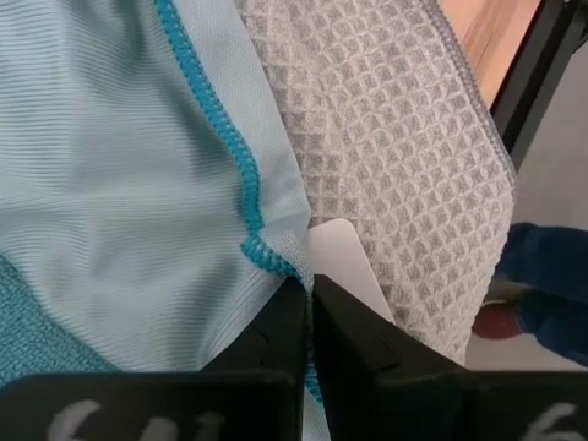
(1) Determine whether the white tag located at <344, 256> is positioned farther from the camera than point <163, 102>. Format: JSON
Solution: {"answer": true}
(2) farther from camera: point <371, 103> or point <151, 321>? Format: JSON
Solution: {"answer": "point <371, 103>"}
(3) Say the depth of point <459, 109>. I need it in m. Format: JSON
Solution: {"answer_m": 0.156}
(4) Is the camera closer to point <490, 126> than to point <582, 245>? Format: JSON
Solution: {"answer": true}
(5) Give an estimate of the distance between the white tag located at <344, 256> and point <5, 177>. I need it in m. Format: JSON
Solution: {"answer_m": 0.106}
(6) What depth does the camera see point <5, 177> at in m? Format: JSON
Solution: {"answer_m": 0.104}
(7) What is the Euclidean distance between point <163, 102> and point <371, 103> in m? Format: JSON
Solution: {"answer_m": 0.073}
